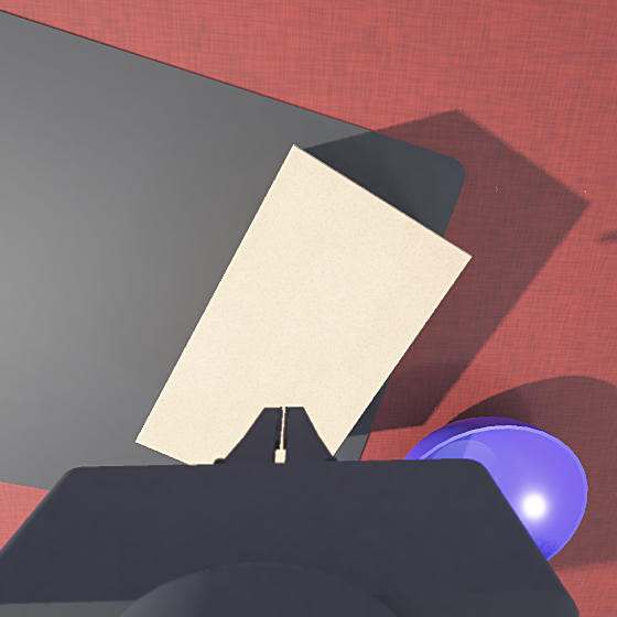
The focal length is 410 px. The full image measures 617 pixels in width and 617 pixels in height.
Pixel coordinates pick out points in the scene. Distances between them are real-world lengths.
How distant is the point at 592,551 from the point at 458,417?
0.786 feet

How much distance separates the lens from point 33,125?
0.282m

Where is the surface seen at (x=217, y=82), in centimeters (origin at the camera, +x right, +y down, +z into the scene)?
(-6.2, -15.5, 28.0)

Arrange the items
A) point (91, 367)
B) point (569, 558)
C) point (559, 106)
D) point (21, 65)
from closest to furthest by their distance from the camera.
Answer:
point (21, 65) → point (559, 106) → point (91, 367) → point (569, 558)

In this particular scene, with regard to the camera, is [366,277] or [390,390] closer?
[366,277]

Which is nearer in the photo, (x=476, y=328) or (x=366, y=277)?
(x=366, y=277)

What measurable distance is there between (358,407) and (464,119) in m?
0.220

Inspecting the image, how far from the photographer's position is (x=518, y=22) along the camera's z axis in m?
0.281

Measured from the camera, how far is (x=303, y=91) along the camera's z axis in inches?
11.29

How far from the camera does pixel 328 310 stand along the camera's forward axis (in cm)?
25.4

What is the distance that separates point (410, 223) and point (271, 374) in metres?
0.127

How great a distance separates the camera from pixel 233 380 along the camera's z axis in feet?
0.870

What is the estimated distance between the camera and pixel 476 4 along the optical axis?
0.276 m

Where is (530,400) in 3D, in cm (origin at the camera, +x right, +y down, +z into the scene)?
(20.4, 8.5, 37.6)

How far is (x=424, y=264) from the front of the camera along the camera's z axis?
248 millimetres

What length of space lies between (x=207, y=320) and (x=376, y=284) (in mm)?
106

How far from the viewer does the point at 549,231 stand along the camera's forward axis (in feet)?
1.074
